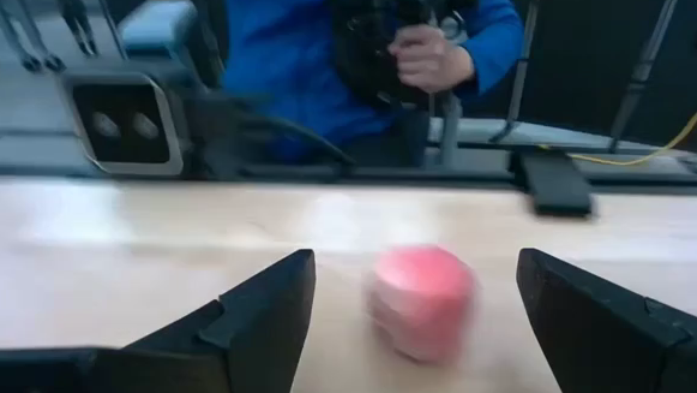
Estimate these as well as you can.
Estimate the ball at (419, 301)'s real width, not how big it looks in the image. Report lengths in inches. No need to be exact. 1 in.
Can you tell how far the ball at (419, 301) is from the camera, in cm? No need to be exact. 10 cm.
